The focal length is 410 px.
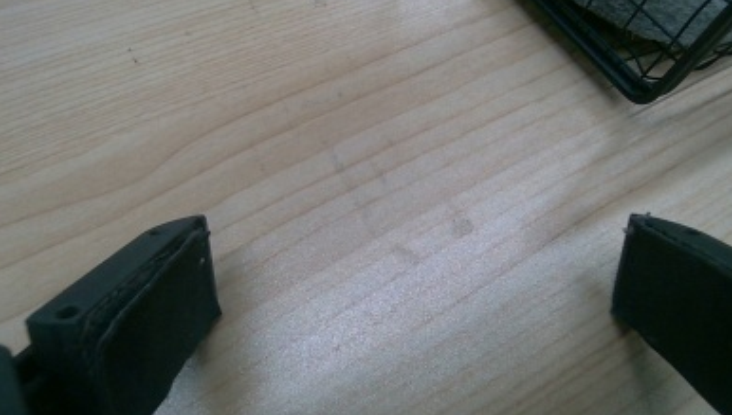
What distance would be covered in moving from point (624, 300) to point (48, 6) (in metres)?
0.196

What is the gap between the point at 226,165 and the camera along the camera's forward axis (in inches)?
4.49

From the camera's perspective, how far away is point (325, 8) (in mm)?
142

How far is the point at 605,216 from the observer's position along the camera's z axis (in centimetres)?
10.6

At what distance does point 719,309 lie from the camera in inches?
2.49

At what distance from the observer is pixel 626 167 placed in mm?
113

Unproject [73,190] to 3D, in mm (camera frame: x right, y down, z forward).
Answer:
(-79, -5, 110)

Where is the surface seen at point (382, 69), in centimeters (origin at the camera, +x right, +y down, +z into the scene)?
(0.5, -4.4, 12.9)

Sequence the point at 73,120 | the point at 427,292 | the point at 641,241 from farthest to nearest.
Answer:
1. the point at 73,120
2. the point at 427,292
3. the point at 641,241

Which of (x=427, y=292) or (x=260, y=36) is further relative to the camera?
(x=260, y=36)

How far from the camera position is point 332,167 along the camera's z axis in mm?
114

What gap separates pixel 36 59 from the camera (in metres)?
0.132

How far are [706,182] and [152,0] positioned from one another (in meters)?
0.183

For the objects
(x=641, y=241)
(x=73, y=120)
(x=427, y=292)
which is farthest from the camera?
(x=73, y=120)

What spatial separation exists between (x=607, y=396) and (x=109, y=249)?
0.121 m

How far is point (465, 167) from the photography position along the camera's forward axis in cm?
11.3

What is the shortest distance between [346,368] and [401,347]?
1.3cm

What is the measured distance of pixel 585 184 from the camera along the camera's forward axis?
110mm

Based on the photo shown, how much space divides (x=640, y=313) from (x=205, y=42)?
0.141 m

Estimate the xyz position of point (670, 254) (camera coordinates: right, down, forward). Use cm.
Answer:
(5.4, 0.8, 7.1)

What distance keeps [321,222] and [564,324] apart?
0.206 ft

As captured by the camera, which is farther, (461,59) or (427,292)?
(461,59)
